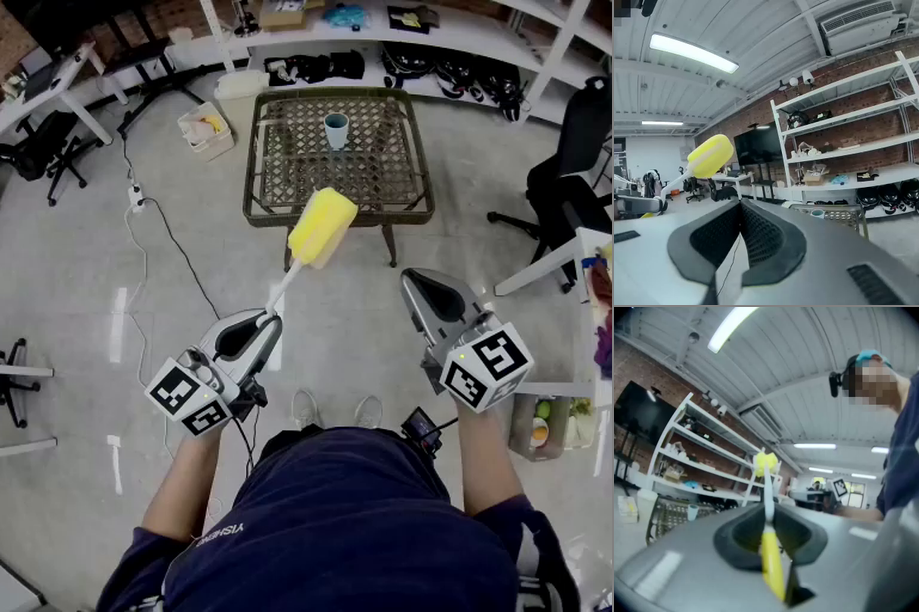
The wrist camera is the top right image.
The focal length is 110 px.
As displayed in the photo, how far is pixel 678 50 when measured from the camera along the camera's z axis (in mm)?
719

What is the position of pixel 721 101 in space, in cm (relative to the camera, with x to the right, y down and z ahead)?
(-118.9, -142.0, 276.8)

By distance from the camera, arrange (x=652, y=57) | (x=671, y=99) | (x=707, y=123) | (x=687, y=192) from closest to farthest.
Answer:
(x=652, y=57) < (x=671, y=99) < (x=687, y=192) < (x=707, y=123)

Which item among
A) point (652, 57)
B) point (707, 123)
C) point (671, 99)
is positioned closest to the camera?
point (652, 57)

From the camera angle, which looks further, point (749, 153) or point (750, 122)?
point (750, 122)

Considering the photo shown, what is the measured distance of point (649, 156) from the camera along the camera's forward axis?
113.83 inches

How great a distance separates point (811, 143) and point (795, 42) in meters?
1.786

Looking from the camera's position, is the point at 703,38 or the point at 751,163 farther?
the point at 751,163

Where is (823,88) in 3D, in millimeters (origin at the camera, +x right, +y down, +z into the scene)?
(755, -779, 1287)

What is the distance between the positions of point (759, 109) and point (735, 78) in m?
0.873

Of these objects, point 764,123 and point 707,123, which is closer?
point 764,123

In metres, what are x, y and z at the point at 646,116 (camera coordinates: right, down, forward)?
(-3.175, -0.938, 1.906)

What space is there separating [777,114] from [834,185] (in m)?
1.237

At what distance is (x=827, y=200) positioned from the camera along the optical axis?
6.296 ft

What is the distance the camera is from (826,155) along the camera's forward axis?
1.406m

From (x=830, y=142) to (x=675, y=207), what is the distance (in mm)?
4026

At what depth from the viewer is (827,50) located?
60.64 inches

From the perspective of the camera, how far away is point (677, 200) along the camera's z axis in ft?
9.842

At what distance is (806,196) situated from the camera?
7.067 ft

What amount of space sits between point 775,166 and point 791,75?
1889 mm

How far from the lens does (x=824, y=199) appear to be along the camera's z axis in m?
1.949

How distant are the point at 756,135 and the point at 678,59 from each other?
188.3cm

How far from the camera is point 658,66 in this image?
926 mm
